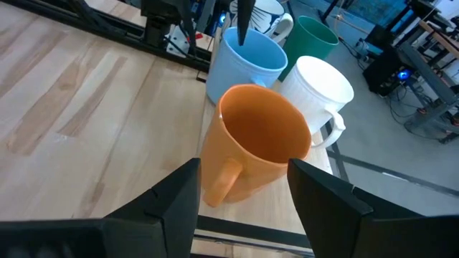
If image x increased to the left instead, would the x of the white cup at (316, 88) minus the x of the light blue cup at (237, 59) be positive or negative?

negative

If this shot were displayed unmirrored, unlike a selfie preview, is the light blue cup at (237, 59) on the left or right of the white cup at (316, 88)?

left

